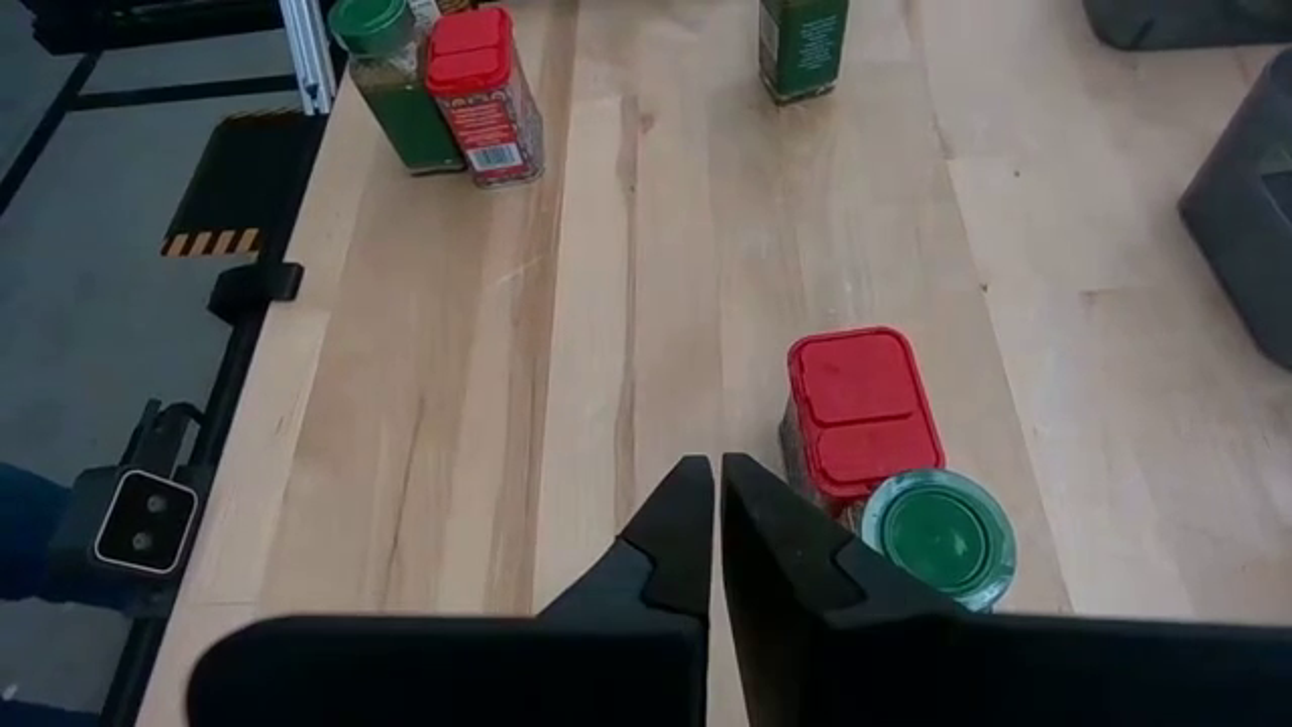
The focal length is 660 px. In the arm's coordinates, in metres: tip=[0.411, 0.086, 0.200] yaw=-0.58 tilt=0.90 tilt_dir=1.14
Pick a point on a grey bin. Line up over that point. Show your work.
Grey bin: pixel (1236, 202)
Where the gripper would land: (758, 640)
Gap right in the picture ≈ 0.245 m
Gap up in the picture ≈ 0.189 m
Picture right, in the arm's axes = (cos(yaw), sin(yaw)) = (cos(-0.58), sin(-0.58)) = (0.836, -0.548)
Picture up, in the arm's axes = (-sin(yaw), cos(yaw)) = (0.548, 0.836)
Move = gap right × picture right + gap up × picture up = 0.245 × (0.836, -0.548) + 0.189 × (0.548, 0.836) = (0.308, 0.024) m
Target = tip + move = (0.411, 0.086) + (0.308, 0.024) = (0.719, 0.110) m
Distance to move = √(0.308² + 0.024²) = 0.309 m
Already lined up (within 0.02 m)? 0.309 ≥ 0.02, so no
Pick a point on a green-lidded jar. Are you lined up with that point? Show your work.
Green-lidded jar: pixel (935, 524)
Where the gripper would land: (758, 640)
Gap right in the picture ≈ 0.057 m
Gap up in the picture ≈ 0.018 m
Picture right, in the arm's axes = (cos(yaw), sin(yaw)) = (cos(-0.58), sin(-0.58)) = (0.836, -0.548)
Picture up, in the arm's axes = (-sin(yaw), cos(yaw)) = (0.548, 0.836)
Move = gap right × picture right + gap up × picture up = 0.057 × (0.836, -0.548) + 0.018 × (0.548, 0.836) = (0.058, -0.016) m
Target = tip + move = (0.411, 0.086) + (0.058, -0.016) = (0.469, 0.070) m
Distance to move = √(0.058² + (-0.016)²) = 0.060 m
Lined up (within 0.02 m)? 0.060 ≥ 0.02, so no
